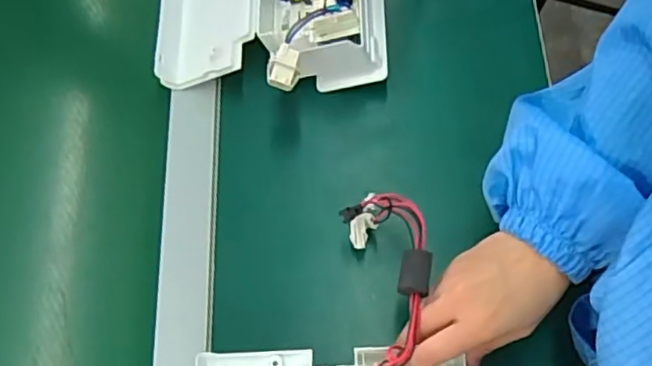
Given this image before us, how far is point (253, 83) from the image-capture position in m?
0.547

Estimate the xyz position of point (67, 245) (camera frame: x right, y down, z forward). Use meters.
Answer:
(-0.215, 0.054, 0.523)

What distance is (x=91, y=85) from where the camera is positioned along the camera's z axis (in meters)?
1.526

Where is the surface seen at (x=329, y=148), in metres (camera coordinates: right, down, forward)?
(0.003, -0.029, 0.543)

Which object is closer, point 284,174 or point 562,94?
point 562,94

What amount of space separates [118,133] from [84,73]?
0.402 metres

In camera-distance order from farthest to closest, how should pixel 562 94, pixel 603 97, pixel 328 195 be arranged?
pixel 328 195, pixel 562 94, pixel 603 97

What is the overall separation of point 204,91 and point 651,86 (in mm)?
352

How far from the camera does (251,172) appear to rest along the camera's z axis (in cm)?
53.9

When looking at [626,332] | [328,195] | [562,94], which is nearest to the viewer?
[626,332]

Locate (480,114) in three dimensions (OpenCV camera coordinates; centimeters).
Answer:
(13.6, -5.9, 54.3)

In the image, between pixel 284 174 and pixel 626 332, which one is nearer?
pixel 626 332

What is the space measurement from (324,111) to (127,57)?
114.9cm

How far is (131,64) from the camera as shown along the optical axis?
1568 mm

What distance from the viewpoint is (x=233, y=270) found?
1.658 ft

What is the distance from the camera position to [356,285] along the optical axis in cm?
49.4

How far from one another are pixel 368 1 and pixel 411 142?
0.430ft

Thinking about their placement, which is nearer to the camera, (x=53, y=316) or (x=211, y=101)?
(x=53, y=316)

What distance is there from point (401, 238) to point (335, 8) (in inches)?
7.84

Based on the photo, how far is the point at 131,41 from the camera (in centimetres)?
157.4

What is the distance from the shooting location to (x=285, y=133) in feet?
1.796

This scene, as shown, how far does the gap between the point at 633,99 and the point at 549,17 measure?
3.812 ft

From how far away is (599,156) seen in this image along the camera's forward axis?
14.05 inches
